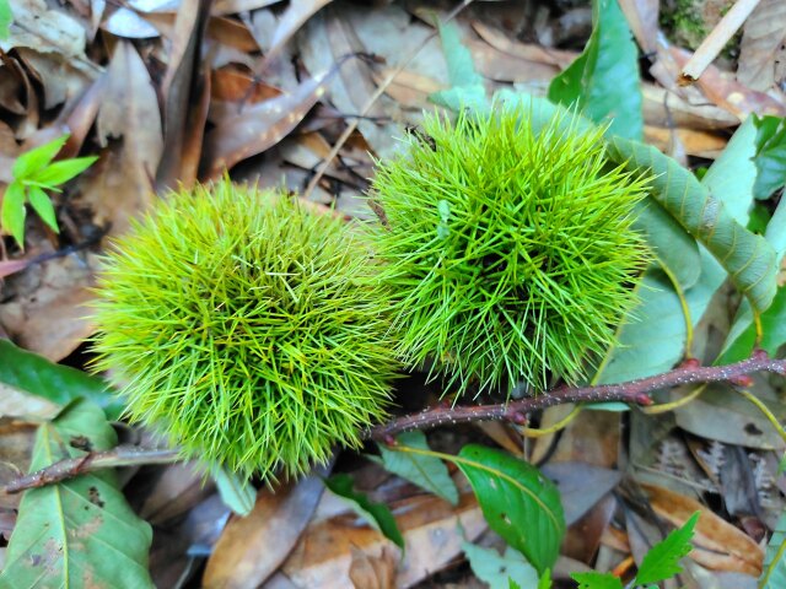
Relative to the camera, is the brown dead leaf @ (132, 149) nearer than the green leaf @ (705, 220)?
No

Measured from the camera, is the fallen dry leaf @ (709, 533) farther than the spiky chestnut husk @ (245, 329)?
Yes

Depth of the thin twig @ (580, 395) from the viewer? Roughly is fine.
Roughly 23 cm

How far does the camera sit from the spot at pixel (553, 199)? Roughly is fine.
Roughly 19 cm

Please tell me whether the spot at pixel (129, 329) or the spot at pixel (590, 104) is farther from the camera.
The spot at pixel (590, 104)

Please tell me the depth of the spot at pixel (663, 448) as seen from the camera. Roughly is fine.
Roughly 26 cm

